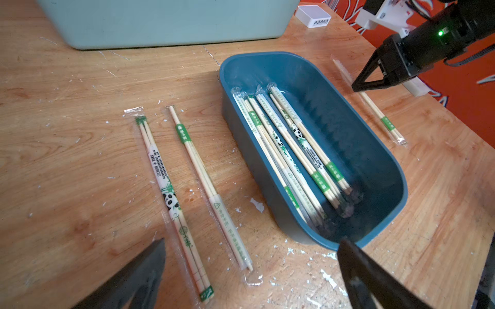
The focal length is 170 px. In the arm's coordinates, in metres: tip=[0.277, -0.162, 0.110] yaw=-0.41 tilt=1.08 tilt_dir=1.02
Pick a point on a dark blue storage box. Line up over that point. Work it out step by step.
Dark blue storage box: pixel (348, 128)
Spot straight below the gripper: (226, 259)
Offset right in the picture ≈ 0.158 m
Offset up in the picture ≈ 0.153 m
Picture right, in the arm's axes = (cos(yaw), sin(yaw)) = (cos(-0.41), sin(-0.41)) = (0.917, -0.399)
Picture up, in the arm's axes = (-sin(yaw), cos(yaw)) = (0.399, 0.917)
Move = offset right * picture right + offset up * picture up = 0.158 * (0.917, -0.399) + 0.153 * (0.399, 0.917) = (0.206, 0.077) m
Goal = tip + move = (0.277, -0.162) + (0.206, 0.077) = (0.483, -0.085) m
Distance to move = sqrt(0.206^2 + 0.077^2) = 0.220 m
Lined up before the move (within 0.02 m)? 0.220 >= 0.02, so no
